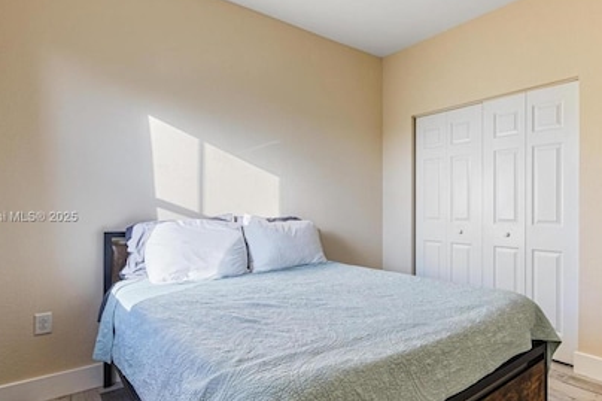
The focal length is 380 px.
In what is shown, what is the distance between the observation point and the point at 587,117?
2.31 metres

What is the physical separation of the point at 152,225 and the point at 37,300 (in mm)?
737

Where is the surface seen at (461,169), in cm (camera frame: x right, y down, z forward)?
(145, -28, 327)

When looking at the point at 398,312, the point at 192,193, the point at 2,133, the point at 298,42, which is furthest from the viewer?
the point at 298,42

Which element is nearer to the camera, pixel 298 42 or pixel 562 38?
pixel 562 38

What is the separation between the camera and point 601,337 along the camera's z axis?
2192 mm

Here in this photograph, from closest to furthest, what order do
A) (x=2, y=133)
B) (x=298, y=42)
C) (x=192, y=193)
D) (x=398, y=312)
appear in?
(x=398, y=312), (x=2, y=133), (x=192, y=193), (x=298, y=42)

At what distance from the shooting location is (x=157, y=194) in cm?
282

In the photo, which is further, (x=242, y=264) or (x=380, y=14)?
(x=380, y=14)

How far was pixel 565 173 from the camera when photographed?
2.51m

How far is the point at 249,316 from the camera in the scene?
1.63 m

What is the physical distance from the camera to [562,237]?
251 centimetres

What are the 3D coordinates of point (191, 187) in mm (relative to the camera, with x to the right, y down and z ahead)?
(-749, -88, 2935)

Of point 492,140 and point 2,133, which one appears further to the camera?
point 492,140

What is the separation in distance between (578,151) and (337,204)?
2045mm

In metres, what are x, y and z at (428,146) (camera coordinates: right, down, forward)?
(1.26, -0.52, 3.61)

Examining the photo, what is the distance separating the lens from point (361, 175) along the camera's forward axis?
385 cm

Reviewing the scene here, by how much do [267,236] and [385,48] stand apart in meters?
2.34

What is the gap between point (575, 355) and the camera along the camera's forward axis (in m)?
2.33

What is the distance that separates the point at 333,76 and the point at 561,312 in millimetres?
2803

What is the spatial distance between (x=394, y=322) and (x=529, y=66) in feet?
7.72

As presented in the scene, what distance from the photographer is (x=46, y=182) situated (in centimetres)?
252

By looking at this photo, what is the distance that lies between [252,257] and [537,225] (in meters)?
2.12
